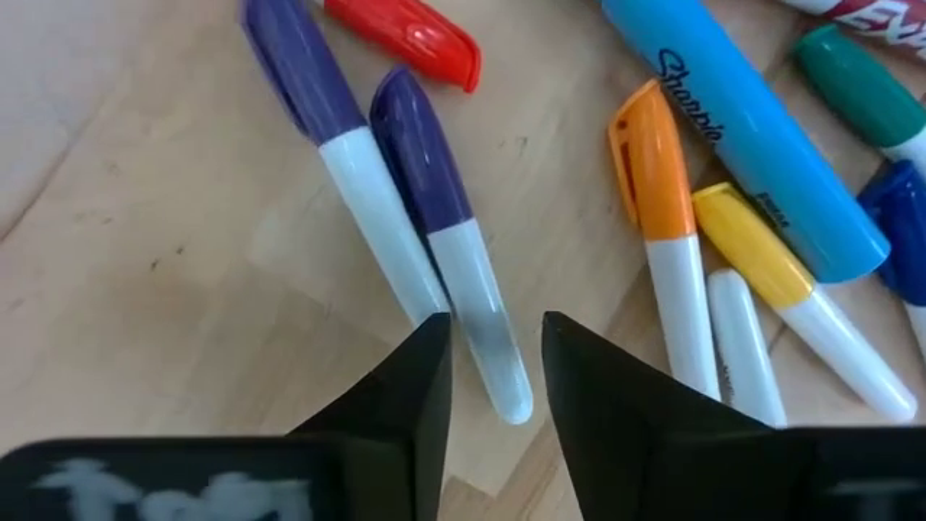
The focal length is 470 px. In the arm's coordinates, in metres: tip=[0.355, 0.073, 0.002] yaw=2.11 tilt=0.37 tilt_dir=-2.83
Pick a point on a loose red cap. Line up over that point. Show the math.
Loose red cap: pixel (404, 38)
Spot straight below the gripper: (505, 337)
Gap right in the picture: about -0.024 m
Gap up in the picture: about 0.068 m
Picture right, in the arm's axes = (cos(yaw), sin(yaw)) = (cos(2.11), sin(2.11)) = (-0.513, 0.858)
Picture up, in the arm's axes = (-sin(yaw), cos(yaw)) = (-0.858, -0.513)
Move = gap right * picture right + gap up * picture up = -0.024 * (-0.513, 0.858) + 0.068 * (-0.858, -0.513) = (-0.046, -0.055) m
Goal = tip + move = (0.355, 0.073) + (-0.046, -0.055) = (0.309, 0.018) m
Distance to move = sqrt((-0.046)^2 + (-0.055)^2) = 0.072 m
Lined up to begin with (within 0.02 m)? 0.072 >= 0.02, so no
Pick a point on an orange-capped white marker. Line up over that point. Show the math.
Orange-capped white marker: pixel (663, 229)
Spot straight below the gripper: (505, 337)
Gap right in the picture: about 0.038 m
Gap up in the picture: about 0.026 m
Picture right, in the arm's axes = (cos(yaw), sin(yaw)) = (cos(2.11), sin(2.11)) = (-0.513, 0.858)
Picture up, in the arm's axes = (-sin(yaw), cos(yaw)) = (-0.858, -0.513)
Move = gap right * picture right + gap up * picture up = 0.038 * (-0.513, 0.858) + 0.026 * (-0.858, -0.513) = (-0.042, 0.019) m
Goal = tip + move = (0.355, 0.073) + (-0.042, 0.019) = (0.313, 0.092) m
Distance to move = sqrt((-0.042)^2 + 0.019^2) = 0.046 m
Lined up to begin with (within 0.02 m)? 0.046 >= 0.02, so no
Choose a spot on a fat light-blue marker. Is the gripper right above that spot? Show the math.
Fat light-blue marker: pixel (745, 142)
Spot straight below the gripper: (505, 337)
Gap right in the picture: about 0.056 m
Gap up in the picture: about 0.046 m
Picture right, in the arm's axes = (cos(yaw), sin(yaw)) = (cos(2.11), sin(2.11)) = (-0.513, 0.858)
Picture up, in the arm's axes = (-sin(yaw), cos(yaw)) = (-0.858, -0.513)
Move = gap right * picture right + gap up * picture up = 0.056 * (-0.513, 0.858) + 0.046 * (-0.858, -0.513) = (-0.068, 0.024) m
Goal = tip + move = (0.355, 0.073) + (-0.068, 0.024) = (0.287, 0.097) m
Distance to move = sqrt((-0.068)^2 + 0.024^2) = 0.072 m
Lined up (within 0.02 m)? 0.072 >= 0.02, so no
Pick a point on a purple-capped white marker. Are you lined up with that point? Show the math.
Purple-capped white marker: pixel (446, 239)
Spot straight below the gripper: (505, 337)
Gap right in the picture: about -0.014 m
Gap up in the picture: about 0.023 m
Picture right, in the arm's axes = (cos(yaw), sin(yaw)) = (cos(2.11), sin(2.11)) = (-0.513, 0.858)
Picture up, in the arm's axes = (-sin(yaw), cos(yaw)) = (-0.858, -0.513)
Move = gap right * picture right + gap up * picture up = -0.014 * (-0.513, 0.858) + 0.023 * (-0.858, -0.513) = (-0.013, -0.024) m
Goal = tip + move = (0.355, 0.073) + (-0.013, -0.024) = (0.342, 0.049) m
Distance to move = sqrt((-0.013)^2 + (-0.024)^2) = 0.027 m
Lined up (within 0.02 m)? 0.027 >= 0.02, so no
